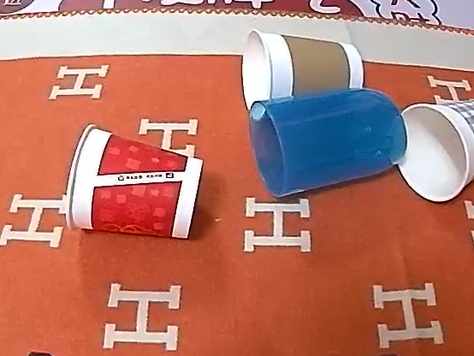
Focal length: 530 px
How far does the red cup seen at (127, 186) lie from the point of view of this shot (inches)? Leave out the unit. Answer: 12.6
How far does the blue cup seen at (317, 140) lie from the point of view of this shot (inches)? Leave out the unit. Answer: 13.7
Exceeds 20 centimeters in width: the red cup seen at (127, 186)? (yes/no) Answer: No.
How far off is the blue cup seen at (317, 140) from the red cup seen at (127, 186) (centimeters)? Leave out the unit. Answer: 13.0
